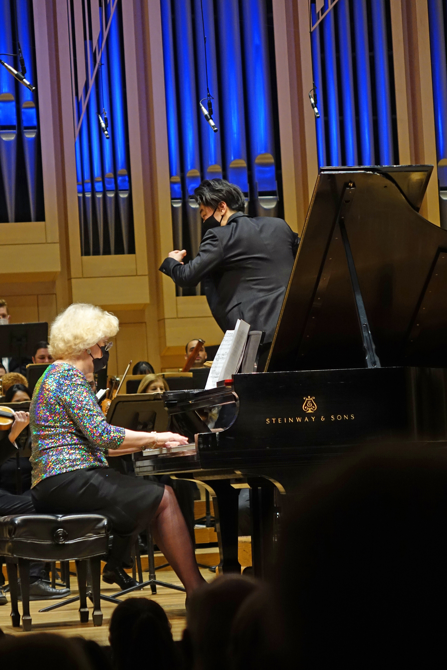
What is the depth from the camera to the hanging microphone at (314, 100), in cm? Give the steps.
Edges: (313, 81), (318, 118)
True size across the view ≈ 25.2 cm
Size in pixels = √((318 - 313)² + (118 - 81)²) = 37 px
Focal length ≈ 2660 px
Distance from the camera = focal length × true size / size in pixels = 2660 × 25.2 / 37 = 1811.7 cm
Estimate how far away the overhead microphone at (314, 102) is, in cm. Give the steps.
Edges: (313, 82), (318, 118)
True size across the view ≈ 24.5 cm
Size in pixels = √((318 - 313)² + (118 - 82)²) = 36 px
Distance from the camera = focal length × true size / size in pixels = 2660 × 24.5 / 36 = 1810.3 cm
